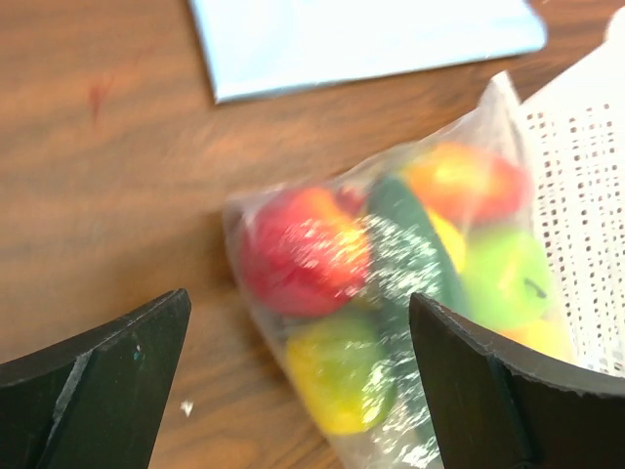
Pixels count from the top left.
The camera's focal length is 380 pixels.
Question: Which is further into the scene, the surface at (495, 133) or the surface at (497, 450)?
Answer: surface at (495, 133)

Question: Can you tell how far the surface at (47, 451) is from the camera (m)? Leave out the unit.
Answer: 0.071

Question: Estimate the distance from the camera to the surface at (8, 278). Use m. Leave out the unit.
Answer: 0.197

